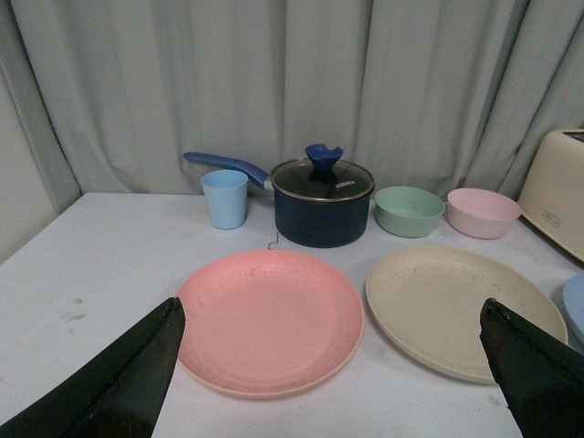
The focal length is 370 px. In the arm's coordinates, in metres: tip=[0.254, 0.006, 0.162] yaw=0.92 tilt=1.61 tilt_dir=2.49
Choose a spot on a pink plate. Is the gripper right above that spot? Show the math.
Pink plate: at (275, 317)
Where the gripper would land: below the image
Offset right in the image ≈ -0.021 m
Offset up in the image ≈ 0.265 m
Image right, in the arm's axes = (cos(yaw), sin(yaw)) = (cos(0.92), sin(0.92)) = (0.606, 0.796)
Image up, in the arm's axes = (-sin(yaw), cos(yaw)) = (-0.796, 0.606)
Move = offset right * image right + offset up * image up = -0.021 * (0.606, 0.796) + 0.265 * (-0.796, 0.606) = (-0.224, 0.144) m
Goal = tip + move = (0.254, 0.006) + (-0.224, 0.144) = (0.030, 0.150) m
Distance to move = sqrt((-0.224)^2 + 0.144^2) = 0.266 m
Lined up (within 0.02 m)? 0.266 >= 0.02, so no
